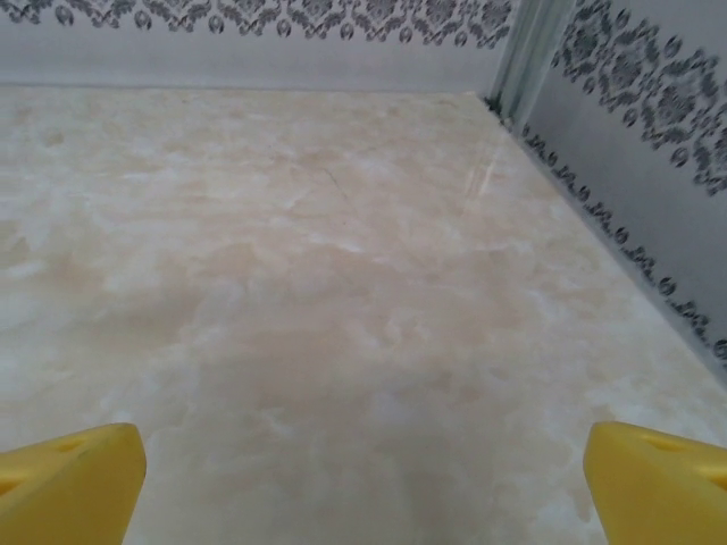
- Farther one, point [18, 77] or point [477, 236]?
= point [18, 77]
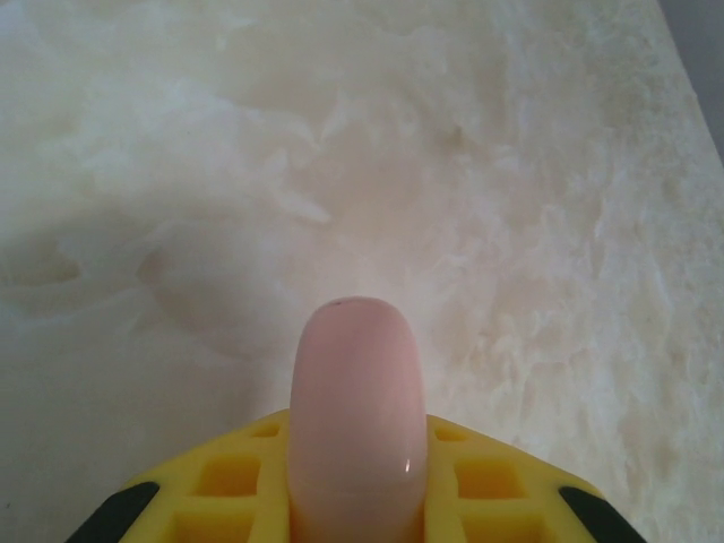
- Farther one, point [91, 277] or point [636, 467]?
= point [636, 467]
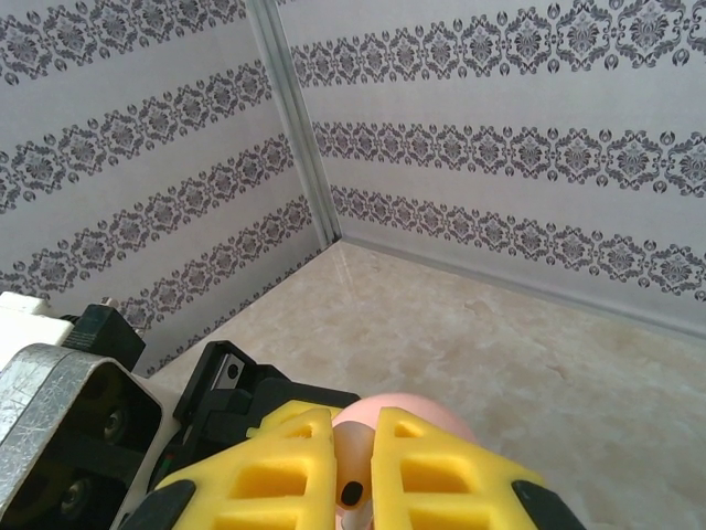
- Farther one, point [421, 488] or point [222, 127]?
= point [222, 127]
